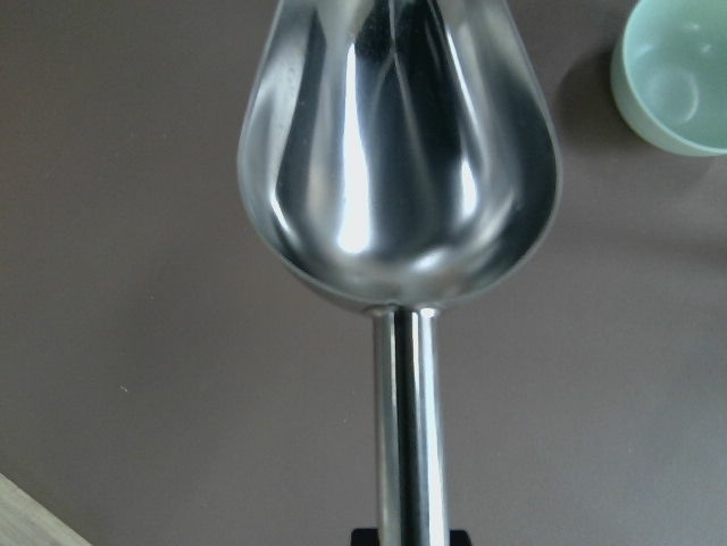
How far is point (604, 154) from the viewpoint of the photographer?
1.368 feet

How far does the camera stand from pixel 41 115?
396 millimetres

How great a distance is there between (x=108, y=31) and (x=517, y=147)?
38.9cm

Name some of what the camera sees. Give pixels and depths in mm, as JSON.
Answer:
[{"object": "scoop", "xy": [399, 148], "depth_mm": 141}]

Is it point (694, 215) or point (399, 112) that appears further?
point (694, 215)

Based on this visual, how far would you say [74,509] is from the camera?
0.36m

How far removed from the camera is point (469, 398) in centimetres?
38.4

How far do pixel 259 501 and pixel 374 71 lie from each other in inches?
12.49

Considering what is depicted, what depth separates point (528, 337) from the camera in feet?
1.29

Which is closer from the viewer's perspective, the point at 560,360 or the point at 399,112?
the point at 399,112

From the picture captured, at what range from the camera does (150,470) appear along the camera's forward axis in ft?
1.20

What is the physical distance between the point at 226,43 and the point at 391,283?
1.158 ft

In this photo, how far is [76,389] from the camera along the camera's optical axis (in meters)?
0.37

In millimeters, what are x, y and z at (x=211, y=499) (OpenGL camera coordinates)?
(-106, -158, -364)

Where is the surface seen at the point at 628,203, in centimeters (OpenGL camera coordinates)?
(20.7, 5.4, -41.2)

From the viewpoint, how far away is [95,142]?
15.55 inches

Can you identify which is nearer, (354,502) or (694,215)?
(354,502)

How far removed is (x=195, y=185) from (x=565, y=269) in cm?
28.7
